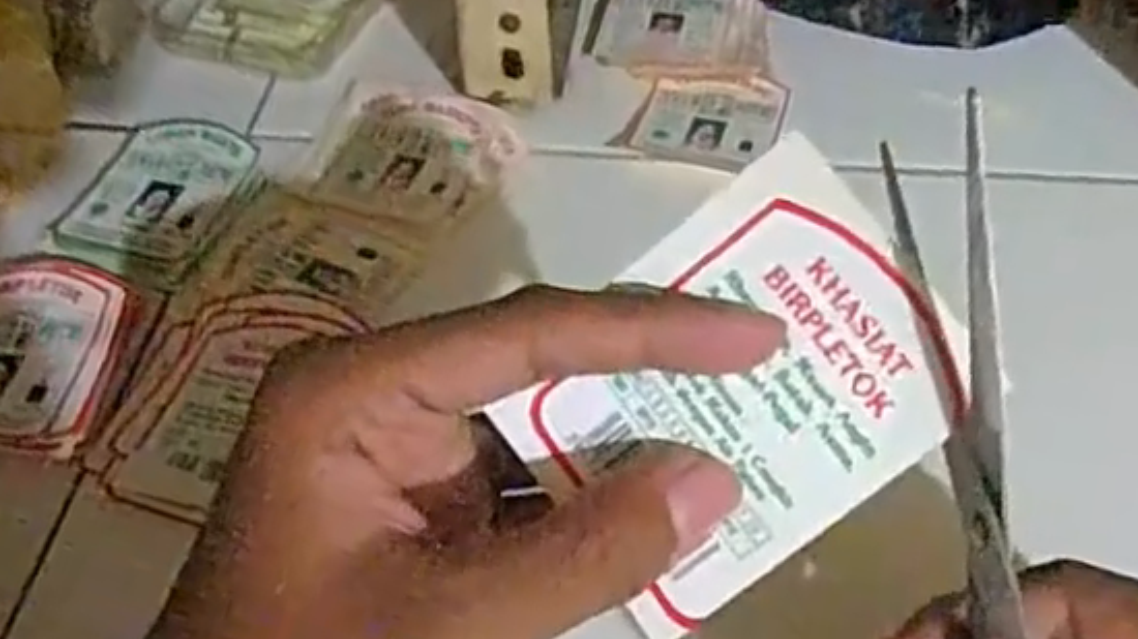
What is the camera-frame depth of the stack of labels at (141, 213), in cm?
45.4
